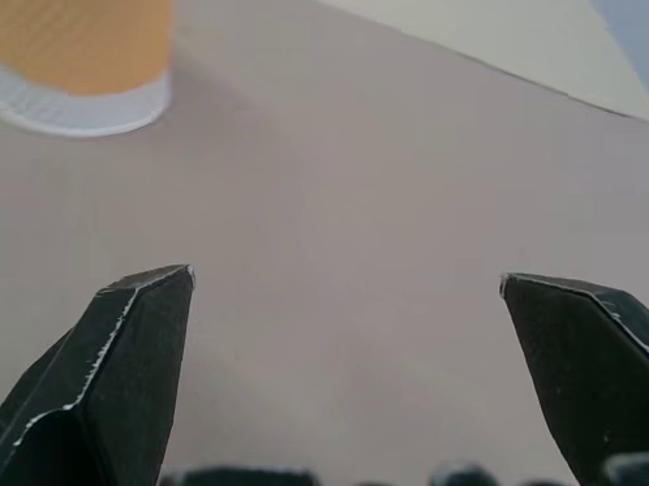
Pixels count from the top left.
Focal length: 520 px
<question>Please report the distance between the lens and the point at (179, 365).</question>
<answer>9.1 centimetres.</answer>
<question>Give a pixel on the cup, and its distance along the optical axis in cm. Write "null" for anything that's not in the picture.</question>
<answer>(71, 21), 15.9 centimetres</answer>
